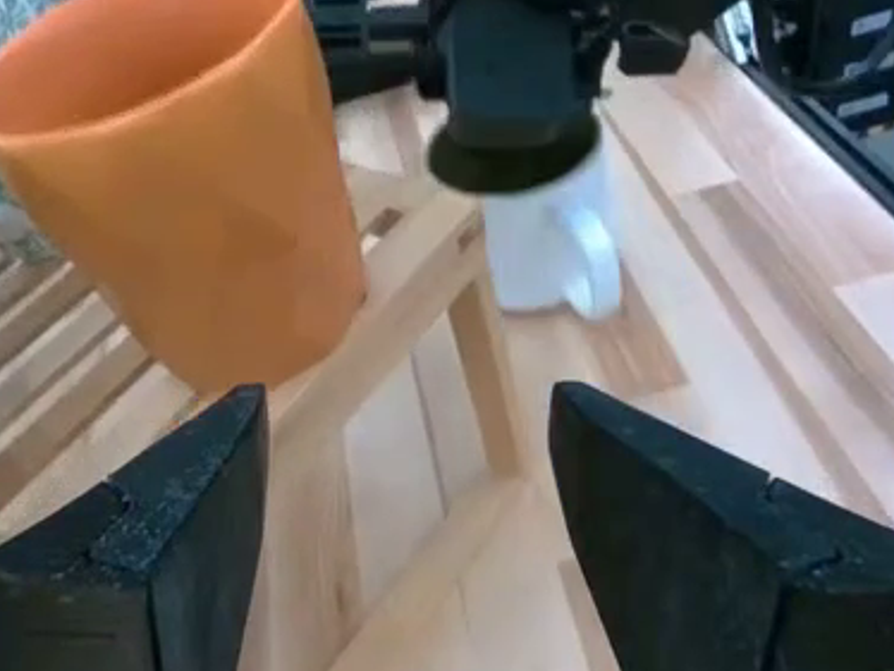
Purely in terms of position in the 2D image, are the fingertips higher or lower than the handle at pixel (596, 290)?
Lower.
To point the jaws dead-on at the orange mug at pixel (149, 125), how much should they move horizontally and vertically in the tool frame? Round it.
5 cm left / 3 cm up.
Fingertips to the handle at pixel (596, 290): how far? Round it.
~33 cm.
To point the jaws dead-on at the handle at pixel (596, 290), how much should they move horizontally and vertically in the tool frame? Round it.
12 cm right / 9 cm down.
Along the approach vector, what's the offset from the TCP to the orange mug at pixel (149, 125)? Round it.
~6 cm.
